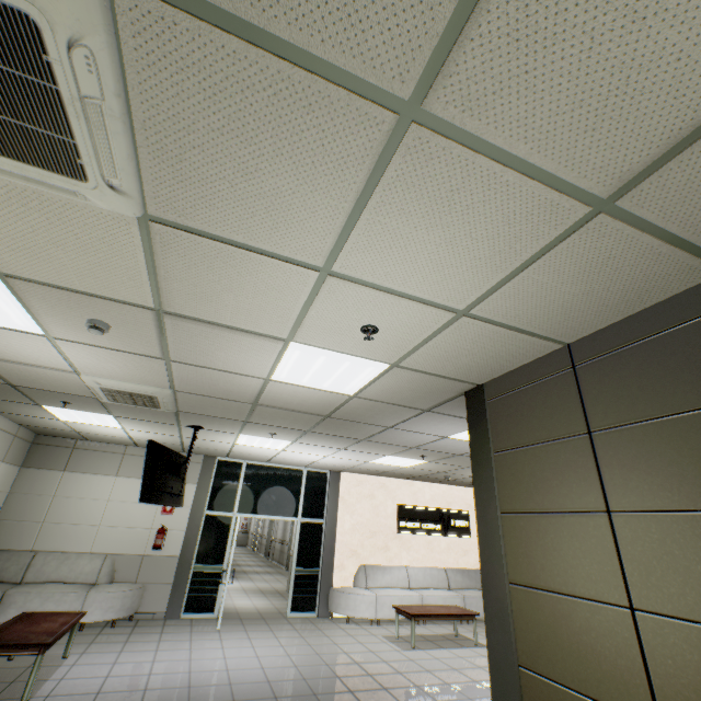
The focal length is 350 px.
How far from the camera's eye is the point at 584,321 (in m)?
2.43

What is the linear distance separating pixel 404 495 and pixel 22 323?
953 centimetres

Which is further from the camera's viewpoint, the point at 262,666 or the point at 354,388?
the point at 262,666

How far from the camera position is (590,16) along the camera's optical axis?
1.02 metres

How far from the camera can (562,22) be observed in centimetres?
104

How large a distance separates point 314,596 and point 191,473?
4186 millimetres

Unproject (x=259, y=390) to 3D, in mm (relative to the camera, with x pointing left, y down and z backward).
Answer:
(1080, 472, -4141)

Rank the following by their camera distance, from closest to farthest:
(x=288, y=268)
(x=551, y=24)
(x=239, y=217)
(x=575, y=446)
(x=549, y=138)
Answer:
1. (x=551, y=24)
2. (x=549, y=138)
3. (x=239, y=217)
4. (x=288, y=268)
5. (x=575, y=446)

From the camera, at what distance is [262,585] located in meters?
11.8

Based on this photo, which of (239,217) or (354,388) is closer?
(239,217)

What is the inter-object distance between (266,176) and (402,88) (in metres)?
0.67

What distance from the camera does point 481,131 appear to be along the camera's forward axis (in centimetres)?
134

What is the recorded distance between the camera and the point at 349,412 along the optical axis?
4.69 meters

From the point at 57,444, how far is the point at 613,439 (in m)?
9.93

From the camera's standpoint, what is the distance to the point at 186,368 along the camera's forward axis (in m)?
3.67

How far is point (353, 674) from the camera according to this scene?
5.15 m

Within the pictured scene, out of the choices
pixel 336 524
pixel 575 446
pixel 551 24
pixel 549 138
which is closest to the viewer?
pixel 551 24

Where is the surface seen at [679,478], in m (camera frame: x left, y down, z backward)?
(-1.80, 0.70, -1.92)

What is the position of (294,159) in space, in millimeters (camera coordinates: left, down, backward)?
(239, -810, -1485)

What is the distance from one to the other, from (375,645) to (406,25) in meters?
8.43

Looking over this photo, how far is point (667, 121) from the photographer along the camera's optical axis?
4.13 ft

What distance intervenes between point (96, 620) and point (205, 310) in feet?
23.5
